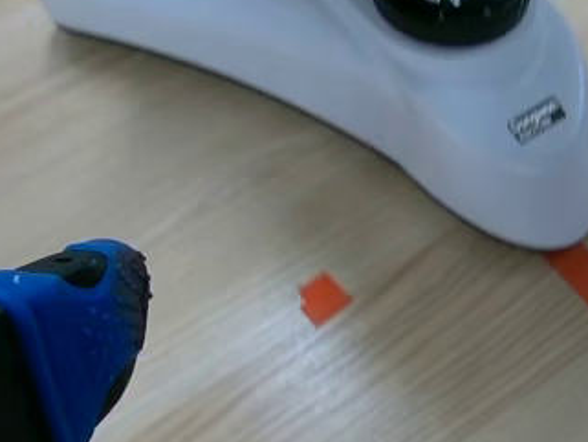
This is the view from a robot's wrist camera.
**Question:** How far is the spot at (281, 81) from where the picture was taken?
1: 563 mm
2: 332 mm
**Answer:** 2

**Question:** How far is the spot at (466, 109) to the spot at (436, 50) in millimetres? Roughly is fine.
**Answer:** 26 mm

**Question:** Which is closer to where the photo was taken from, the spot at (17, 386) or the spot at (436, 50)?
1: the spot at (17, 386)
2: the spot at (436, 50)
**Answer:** 1

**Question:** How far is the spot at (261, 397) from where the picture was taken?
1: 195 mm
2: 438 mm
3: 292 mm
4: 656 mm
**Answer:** 3

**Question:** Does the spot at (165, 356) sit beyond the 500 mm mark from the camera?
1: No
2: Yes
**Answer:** 1

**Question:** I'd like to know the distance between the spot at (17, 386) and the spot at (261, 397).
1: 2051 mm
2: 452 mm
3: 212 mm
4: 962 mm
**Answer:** 3

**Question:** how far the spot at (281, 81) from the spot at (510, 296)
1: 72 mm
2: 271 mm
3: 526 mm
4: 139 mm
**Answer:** 4

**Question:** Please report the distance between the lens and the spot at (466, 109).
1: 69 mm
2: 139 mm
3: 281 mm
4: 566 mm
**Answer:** 3

